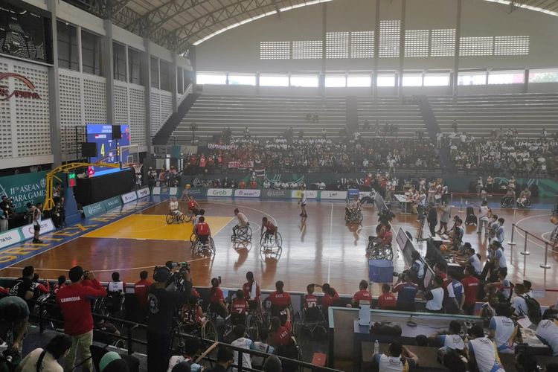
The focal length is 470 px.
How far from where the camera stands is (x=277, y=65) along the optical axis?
2032 inches

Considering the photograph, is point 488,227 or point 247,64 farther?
point 247,64

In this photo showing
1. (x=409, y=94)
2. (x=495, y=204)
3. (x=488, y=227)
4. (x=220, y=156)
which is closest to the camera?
(x=488, y=227)

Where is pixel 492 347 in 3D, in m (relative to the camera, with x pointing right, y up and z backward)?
(3.03, -2.30, -6.60)

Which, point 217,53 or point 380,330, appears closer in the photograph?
point 380,330

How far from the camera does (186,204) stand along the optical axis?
29.8 m

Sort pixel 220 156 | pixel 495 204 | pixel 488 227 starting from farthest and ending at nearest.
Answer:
pixel 220 156 → pixel 495 204 → pixel 488 227

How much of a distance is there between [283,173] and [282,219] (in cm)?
1031

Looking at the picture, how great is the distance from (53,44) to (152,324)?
23126mm

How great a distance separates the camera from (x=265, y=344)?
7547 millimetres

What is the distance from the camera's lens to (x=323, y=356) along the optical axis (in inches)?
330

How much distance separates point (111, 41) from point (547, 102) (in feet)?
135

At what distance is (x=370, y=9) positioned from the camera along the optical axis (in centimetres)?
4931

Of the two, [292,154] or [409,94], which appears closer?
[292,154]

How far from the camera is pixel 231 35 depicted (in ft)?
168

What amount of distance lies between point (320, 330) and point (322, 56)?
43.6 meters

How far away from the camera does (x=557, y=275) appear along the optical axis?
15.2 metres

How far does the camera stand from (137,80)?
38125 mm

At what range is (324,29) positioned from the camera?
49.6 meters

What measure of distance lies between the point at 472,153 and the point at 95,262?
99.1ft

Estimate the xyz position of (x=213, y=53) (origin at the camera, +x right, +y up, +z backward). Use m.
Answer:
(-7.25, 14.53, -51.19)

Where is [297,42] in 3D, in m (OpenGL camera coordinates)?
(2.00, 15.73, -51.09)

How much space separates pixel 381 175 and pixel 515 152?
12009 mm
